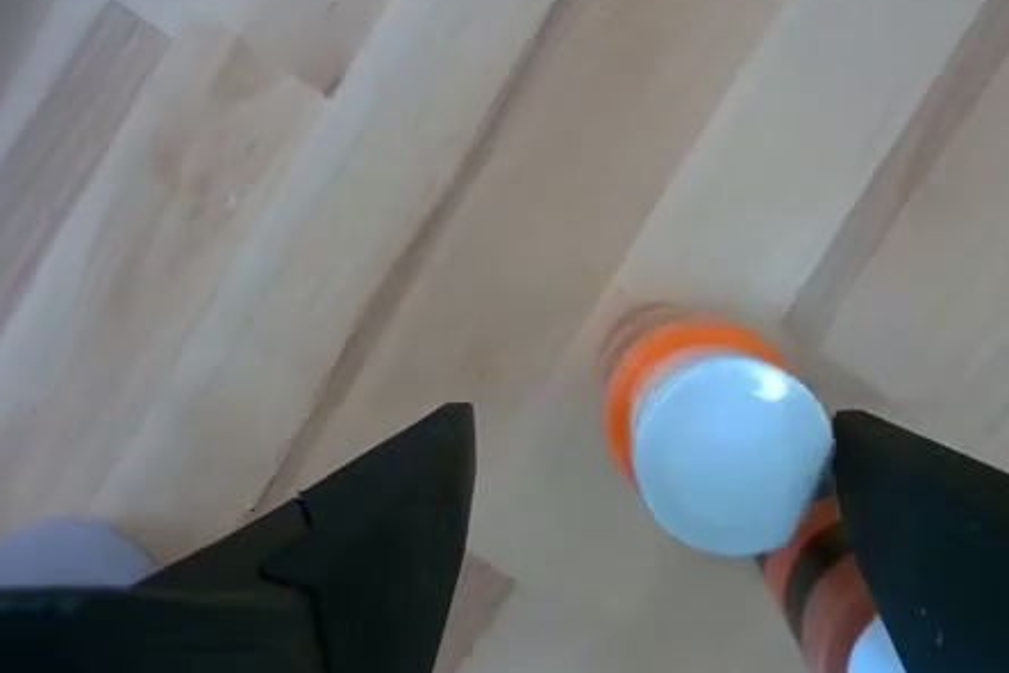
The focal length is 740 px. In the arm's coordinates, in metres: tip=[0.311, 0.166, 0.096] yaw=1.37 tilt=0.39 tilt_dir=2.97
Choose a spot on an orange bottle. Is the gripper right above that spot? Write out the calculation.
Orange bottle: at (719, 451)
Spot straight below the gripper: (656, 438)
Gap right in the image ~ 0.007 m
Gap up in the image ~ 0.000 m
Image right, in the arm's axes = (cos(yaw), sin(yaw)) = (cos(1.37), sin(1.37)) = (0.199, 0.980)
Image up, in the arm's axes = (-sin(yaw), cos(yaw)) = (-0.980, 0.199)
Move = gap right * image right + gap up * image up = 0.007 * (0.199, 0.980) + 0.000 * (-0.980, 0.199) = (0.001, 0.007) m
New position = tip + move = (0.311, 0.166) + (0.001, 0.007) = (0.312, 0.173) m
Distance to move = sqrt(0.001**2 + 0.007**2) = 0.007 m
Lined up (within 0.02 m)? 0.007 < 0.02, so yes
